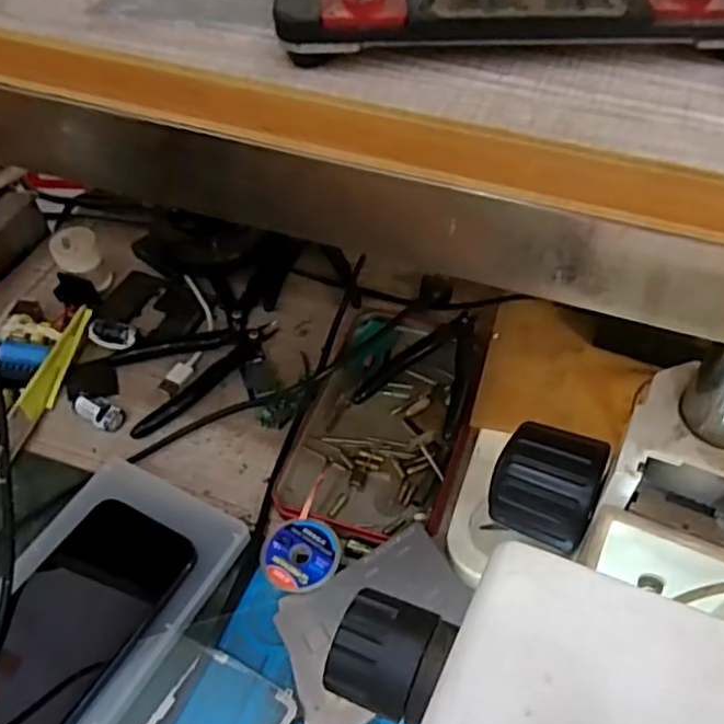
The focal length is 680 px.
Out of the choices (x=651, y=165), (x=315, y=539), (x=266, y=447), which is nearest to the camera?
(x=651, y=165)

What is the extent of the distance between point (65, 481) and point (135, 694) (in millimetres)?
164

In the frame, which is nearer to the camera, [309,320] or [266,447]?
[266,447]

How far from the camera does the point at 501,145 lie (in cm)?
15.9

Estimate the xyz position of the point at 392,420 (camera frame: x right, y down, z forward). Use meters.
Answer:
(0.022, 0.042, 0.475)

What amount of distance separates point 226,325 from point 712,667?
44.5cm

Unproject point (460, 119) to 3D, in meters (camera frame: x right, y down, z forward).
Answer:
(0.023, -0.055, 0.161)

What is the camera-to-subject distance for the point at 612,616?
14.9 centimetres

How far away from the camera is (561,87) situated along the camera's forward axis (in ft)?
0.549

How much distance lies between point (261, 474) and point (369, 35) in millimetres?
332

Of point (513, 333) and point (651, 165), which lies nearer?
point (651, 165)

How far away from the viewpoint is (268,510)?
0.431 metres

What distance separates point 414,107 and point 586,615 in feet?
0.407

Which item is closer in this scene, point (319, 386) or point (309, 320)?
point (319, 386)

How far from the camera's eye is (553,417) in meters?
0.445

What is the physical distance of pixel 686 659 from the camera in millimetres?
141

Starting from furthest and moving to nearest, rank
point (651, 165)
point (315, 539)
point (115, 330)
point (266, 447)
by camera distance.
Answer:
point (115, 330), point (266, 447), point (315, 539), point (651, 165)

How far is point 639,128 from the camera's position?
0.508 feet

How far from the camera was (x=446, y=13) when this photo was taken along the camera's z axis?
16.6cm

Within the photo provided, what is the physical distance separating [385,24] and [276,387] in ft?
1.144

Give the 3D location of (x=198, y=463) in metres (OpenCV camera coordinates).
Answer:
(-0.109, 0.071, 0.464)

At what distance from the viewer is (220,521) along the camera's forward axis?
407 mm
